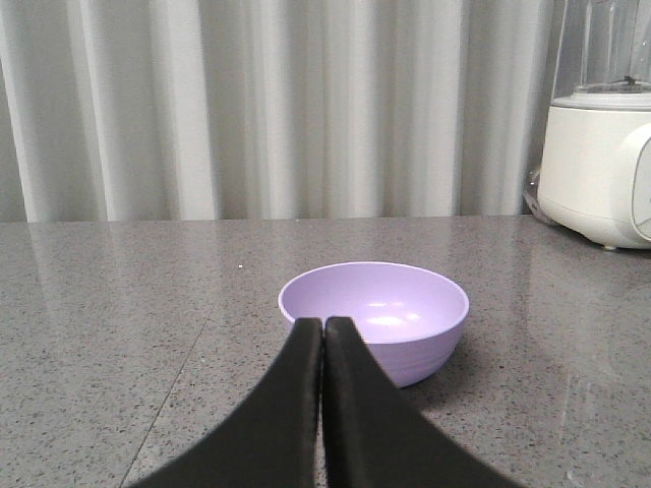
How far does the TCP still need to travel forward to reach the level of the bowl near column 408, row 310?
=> Approx. 25.2 cm.
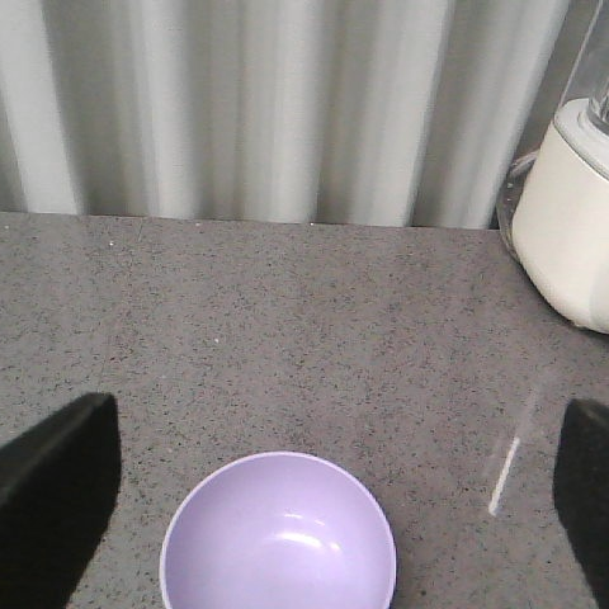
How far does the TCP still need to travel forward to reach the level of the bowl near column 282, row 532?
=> Approx. 22.7 cm.
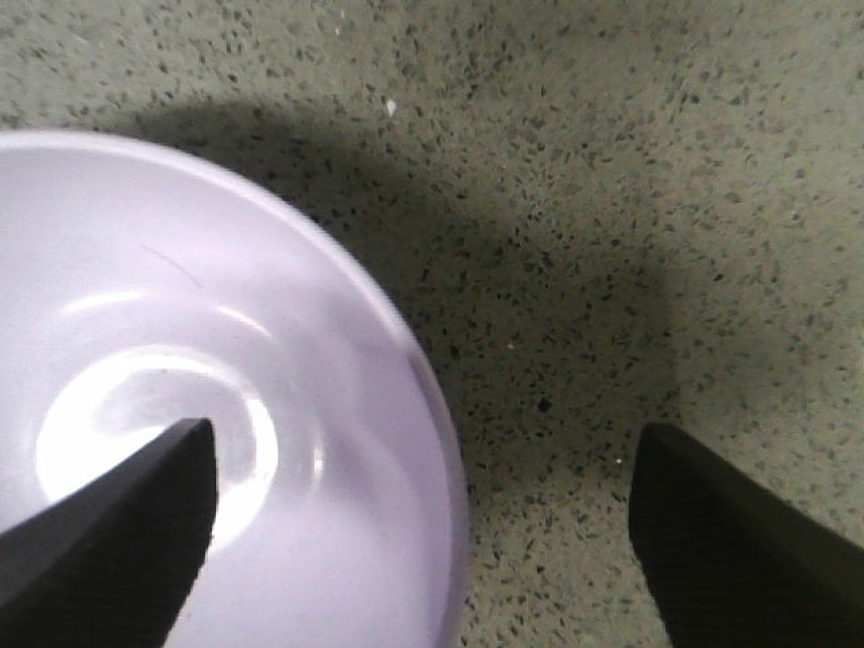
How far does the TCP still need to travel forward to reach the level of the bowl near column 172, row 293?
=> Approx. 3.6 cm.
